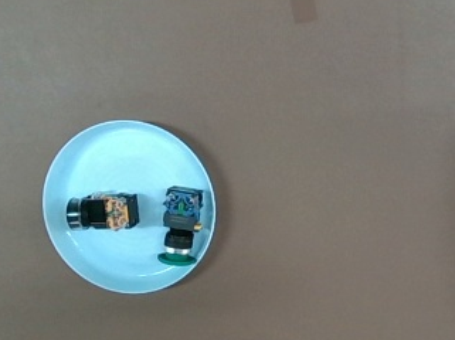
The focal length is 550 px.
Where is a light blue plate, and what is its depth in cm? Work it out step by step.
Position in the image: (132, 157)
Endpoints: (43, 206), (214, 206)
Apparent size = 214 − 43 = 171 px
True size ≈ 18.4 cm
Distance from the camera = focal length × true size / apparent size = 550 × 18.4 / 171 = 59.2 cm
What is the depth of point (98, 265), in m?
0.60
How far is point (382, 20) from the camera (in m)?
0.55
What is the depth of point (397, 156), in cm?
56.2
